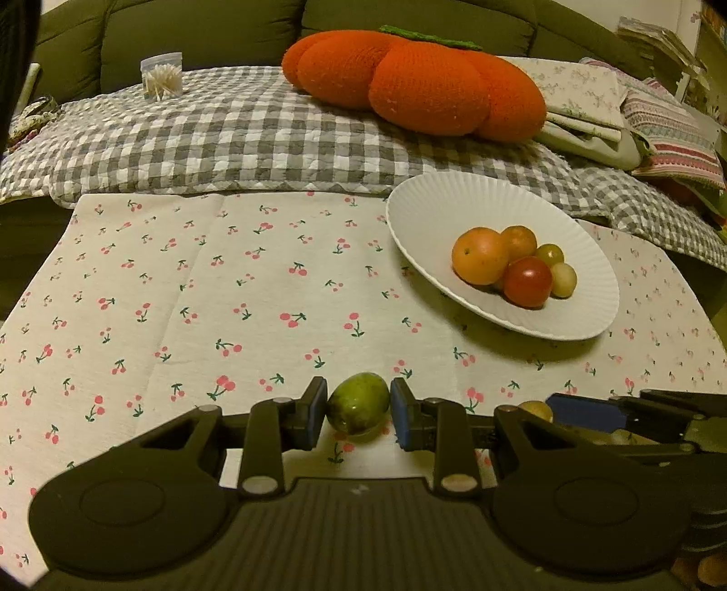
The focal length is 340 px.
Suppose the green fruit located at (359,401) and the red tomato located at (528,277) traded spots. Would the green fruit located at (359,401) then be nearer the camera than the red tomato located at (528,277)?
no
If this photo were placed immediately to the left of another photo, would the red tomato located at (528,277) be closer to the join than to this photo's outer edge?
yes
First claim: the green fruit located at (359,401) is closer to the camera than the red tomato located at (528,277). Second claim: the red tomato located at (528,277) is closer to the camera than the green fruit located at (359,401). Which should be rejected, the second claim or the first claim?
the second claim
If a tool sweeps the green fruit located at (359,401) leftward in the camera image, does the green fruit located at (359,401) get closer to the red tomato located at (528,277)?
no
